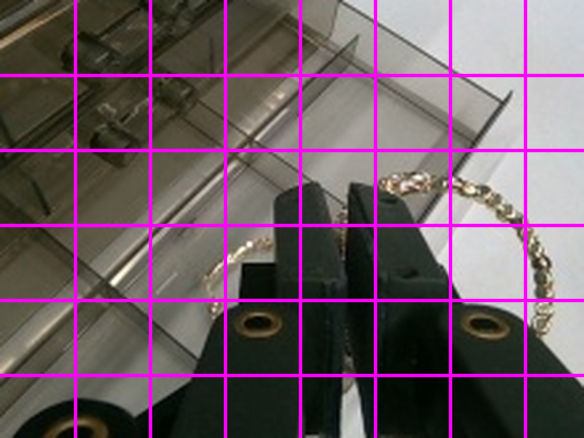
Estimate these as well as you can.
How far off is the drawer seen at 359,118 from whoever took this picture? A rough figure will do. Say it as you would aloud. Two hundred forty-six millimetres.
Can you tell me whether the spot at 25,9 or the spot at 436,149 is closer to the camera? The spot at 25,9.
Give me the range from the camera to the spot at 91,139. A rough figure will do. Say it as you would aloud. One hundred fifty-nine millimetres.
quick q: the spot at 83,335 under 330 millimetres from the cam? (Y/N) Y.
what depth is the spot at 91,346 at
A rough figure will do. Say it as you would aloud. One hundred eighty-nine millimetres.
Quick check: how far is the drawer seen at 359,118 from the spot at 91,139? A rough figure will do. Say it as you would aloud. One hundred twenty-three millimetres.
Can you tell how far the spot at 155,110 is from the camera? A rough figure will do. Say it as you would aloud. One hundred sixty-eight millimetres.
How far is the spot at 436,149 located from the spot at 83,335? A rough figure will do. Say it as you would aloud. One hundred fifty-six millimetres.
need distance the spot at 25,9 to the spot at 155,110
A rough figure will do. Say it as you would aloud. Fifty-seven millimetres.
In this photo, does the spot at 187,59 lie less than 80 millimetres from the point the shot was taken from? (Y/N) N.
